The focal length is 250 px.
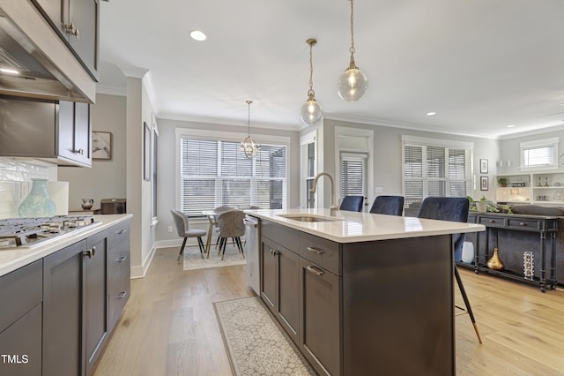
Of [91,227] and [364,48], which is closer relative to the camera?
[91,227]

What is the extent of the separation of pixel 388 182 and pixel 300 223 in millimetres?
4788

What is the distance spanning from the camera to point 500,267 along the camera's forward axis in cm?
323

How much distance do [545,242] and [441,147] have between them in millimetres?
4088

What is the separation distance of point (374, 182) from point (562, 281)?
3250 millimetres

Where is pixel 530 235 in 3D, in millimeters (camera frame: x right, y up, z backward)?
(2979, -564, -3041)

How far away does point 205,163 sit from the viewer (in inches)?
219

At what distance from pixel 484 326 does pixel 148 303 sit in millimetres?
3052

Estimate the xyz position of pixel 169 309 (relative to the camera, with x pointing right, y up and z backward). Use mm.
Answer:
(-1078, -1162, -2438)

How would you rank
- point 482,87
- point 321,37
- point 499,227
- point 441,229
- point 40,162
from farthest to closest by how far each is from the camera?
point 482,87
point 499,227
point 321,37
point 40,162
point 441,229

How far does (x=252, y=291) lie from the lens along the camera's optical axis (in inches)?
113

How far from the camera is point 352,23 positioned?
2.10m

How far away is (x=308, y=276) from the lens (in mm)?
1502

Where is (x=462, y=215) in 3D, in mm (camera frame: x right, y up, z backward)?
(1370, -211, -1933)

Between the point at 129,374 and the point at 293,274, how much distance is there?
3.84 feet

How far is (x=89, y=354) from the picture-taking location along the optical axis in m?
1.40

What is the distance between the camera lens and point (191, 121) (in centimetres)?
540

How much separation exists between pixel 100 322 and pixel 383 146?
18.8 ft

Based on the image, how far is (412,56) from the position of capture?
9.80ft

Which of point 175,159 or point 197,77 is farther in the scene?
point 175,159

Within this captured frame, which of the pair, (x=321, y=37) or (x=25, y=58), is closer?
(x=25, y=58)

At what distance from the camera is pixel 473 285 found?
300 cm

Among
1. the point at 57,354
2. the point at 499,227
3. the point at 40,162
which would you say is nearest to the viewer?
the point at 57,354
